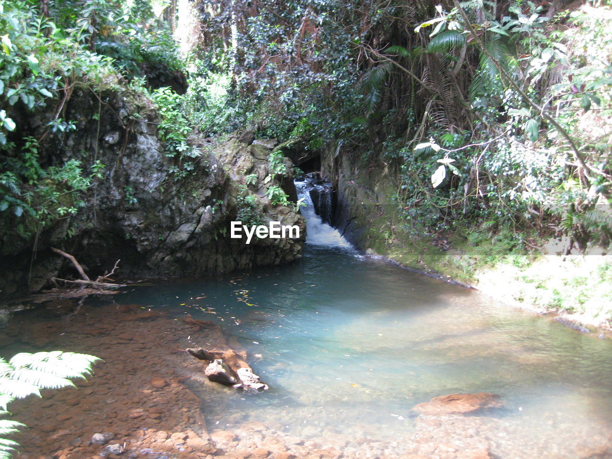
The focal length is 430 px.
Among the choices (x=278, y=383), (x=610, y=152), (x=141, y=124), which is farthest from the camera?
(x=141, y=124)

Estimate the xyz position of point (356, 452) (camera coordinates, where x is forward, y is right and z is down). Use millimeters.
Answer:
(3965, 466, 2036)

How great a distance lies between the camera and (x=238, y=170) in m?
11.4

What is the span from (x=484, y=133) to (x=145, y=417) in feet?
29.6

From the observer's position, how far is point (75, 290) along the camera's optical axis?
8.07 metres

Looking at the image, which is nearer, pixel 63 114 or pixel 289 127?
pixel 63 114

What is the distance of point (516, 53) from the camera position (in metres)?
9.66

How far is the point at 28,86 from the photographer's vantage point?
6.93 metres

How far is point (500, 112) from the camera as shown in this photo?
10055 millimetres

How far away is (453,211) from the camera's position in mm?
11180

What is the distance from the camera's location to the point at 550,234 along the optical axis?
30.0 ft

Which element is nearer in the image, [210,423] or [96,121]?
[210,423]

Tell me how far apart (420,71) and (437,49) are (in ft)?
7.06

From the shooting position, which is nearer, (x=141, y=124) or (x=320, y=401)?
(x=320, y=401)

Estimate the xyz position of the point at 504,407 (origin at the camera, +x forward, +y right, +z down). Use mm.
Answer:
(4828, 2213, 1979)

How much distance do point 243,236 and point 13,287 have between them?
15.4 ft

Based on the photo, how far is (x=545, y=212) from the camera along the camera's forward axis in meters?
9.23

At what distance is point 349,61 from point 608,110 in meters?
5.64

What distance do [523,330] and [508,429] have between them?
122 inches

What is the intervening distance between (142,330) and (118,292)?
2314 millimetres

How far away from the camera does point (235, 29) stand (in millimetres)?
11477

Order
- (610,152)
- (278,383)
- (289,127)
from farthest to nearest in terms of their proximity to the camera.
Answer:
(289,127) > (610,152) > (278,383)

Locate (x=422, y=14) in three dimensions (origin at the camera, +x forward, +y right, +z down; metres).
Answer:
(11.10, 2.99, -5.52)
